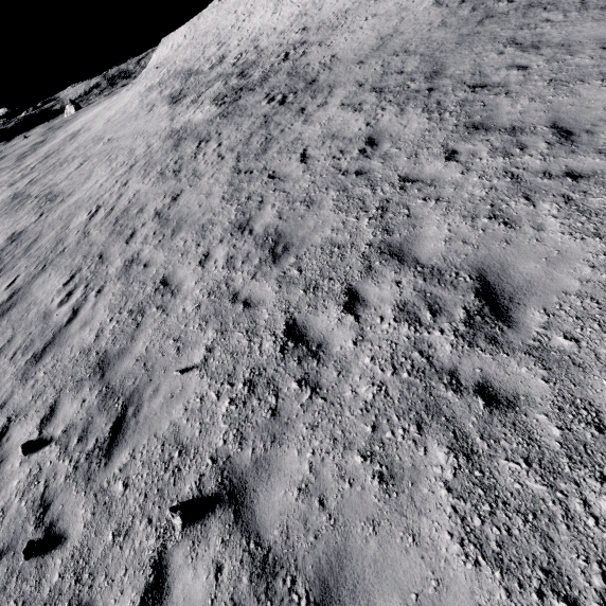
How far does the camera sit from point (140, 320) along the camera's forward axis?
7.25m

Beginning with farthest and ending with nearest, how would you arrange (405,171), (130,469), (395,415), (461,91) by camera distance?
(461,91) > (405,171) > (130,469) > (395,415)

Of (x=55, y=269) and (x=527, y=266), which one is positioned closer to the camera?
(x=527, y=266)

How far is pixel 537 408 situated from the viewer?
3392 millimetres

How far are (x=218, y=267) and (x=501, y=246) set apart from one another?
212 inches

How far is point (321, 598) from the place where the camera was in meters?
3.14

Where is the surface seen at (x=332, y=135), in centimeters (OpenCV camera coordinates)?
(88, -497, 978)

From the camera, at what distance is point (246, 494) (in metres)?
4.00

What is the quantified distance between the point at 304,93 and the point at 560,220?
12047mm

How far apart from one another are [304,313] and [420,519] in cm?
315

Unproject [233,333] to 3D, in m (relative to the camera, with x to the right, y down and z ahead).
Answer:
(-1.17, 0.50, 5.86)

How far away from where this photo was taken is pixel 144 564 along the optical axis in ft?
13.0

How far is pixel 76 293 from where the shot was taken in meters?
9.37

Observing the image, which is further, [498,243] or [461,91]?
[461,91]

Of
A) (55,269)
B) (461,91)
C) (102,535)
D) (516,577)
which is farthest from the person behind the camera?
(55,269)

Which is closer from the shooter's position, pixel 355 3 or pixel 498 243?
pixel 498 243

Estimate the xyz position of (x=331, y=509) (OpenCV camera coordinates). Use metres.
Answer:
(0.30, 2.10, 3.56)

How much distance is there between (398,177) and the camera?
702cm

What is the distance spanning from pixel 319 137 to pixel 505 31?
22.6 ft

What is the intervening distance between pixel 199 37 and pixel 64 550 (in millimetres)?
53183

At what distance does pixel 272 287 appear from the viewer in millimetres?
6251

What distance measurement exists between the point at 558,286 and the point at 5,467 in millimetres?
8811

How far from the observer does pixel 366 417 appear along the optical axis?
4.03m
